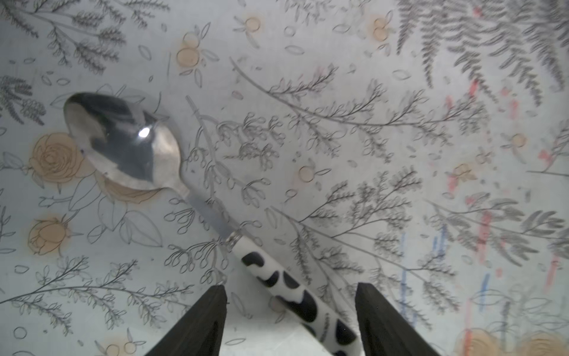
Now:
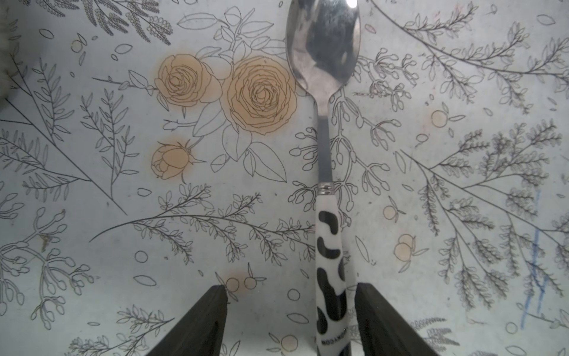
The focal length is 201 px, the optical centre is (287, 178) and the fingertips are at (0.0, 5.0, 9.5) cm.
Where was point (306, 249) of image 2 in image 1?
[183, 309]
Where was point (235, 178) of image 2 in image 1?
[111, 247]
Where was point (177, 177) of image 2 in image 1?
[54, 251]
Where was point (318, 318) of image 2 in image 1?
out of view
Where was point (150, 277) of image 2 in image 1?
[30, 352]
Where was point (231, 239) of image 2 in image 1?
[109, 306]
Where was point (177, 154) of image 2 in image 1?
[53, 229]
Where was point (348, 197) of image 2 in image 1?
[222, 255]
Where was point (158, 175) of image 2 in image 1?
[35, 251]
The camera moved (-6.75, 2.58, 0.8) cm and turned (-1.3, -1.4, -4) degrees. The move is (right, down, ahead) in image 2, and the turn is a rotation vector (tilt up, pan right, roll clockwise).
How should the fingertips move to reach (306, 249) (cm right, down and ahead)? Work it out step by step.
In image 1: (183, 309)
Lens distortion: small
With the camera's turn undone = (183, 309) rotated by (1.3, 1.4, 4) degrees = (182, 294)
Disparity in x = 182 - 306 = -124 px
Pixels from centre = 182 - 287 = -105 px
Depth = (focal length * move right - pixels from centre * move ahead) / disparity = (201 * (-6.75) - (-105) * 0.8) / (-124) = (-1356.75 - (-84)) / (-124) = -1272.75 / (-124) = 10.3 cm
Right of the camera: about 0.9 cm
Down from the camera: about 3.4 cm
From the fingertips = (right, down, depth) - fingertips = (0.9, 3.4, 10.3) - (0.0, 5.0, 9.5) = (0.9, -1.6, 0.8) cm
Between the fingers? maybe
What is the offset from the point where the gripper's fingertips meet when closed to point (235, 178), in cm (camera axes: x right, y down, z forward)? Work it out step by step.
In image 1: (111, 247)
Lens distortion: small
With the camera's turn undone = (111, 247) rotated by (1.3, 1.4, 4) degrees = (117, 229)
Disparity in x = 117 - 235 = -118 px
Pixels from centre = 117 - 287 = -170 px
Depth = (focal length * move right - pixels from centre * move ahead) / disparity = (201 * (-6.75) - (-170) * 0.8) / (-118) = (-1356.75 - (-136)) / (-118) = -1220.75 / (-118) = 10.3 cm
Right of the camera = (x - centre x) * depth / focal length = (235 - 287) * 10.3 / 201 = -2.7 cm
Down from the camera = (y - centre y) * depth / focal length = (178 - 178) * 10.3 / 201 = 0.0 cm
From the fingertips = (right, down, depth) - fingertips = (-2.7, 0.0, 10.3) - (0.0, 5.0, 9.5) = (-2.7, -5.0, 0.8) cm
Between the fingers? no
